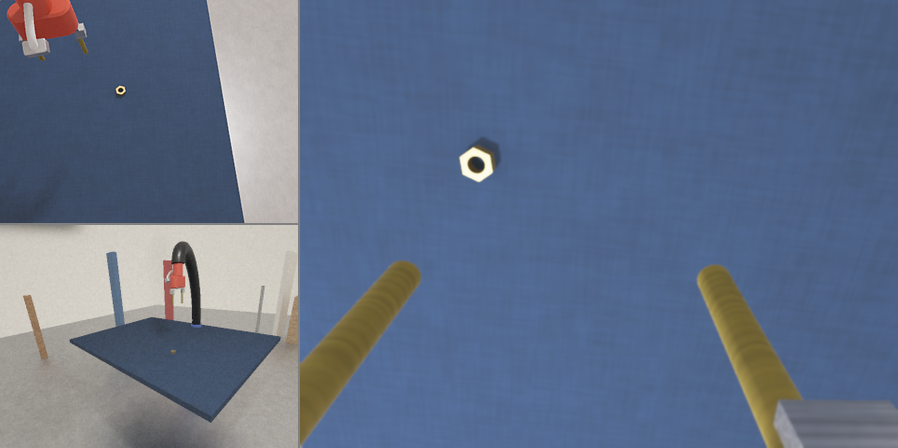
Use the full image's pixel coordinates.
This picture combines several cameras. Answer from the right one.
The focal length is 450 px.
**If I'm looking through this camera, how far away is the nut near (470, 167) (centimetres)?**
about 39.5 centimetres

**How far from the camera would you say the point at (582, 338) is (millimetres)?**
about 467 millimetres

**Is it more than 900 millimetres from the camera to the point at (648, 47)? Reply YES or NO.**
NO

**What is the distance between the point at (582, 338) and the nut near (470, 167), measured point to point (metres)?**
about 0.206 metres

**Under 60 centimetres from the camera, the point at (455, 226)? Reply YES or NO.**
YES

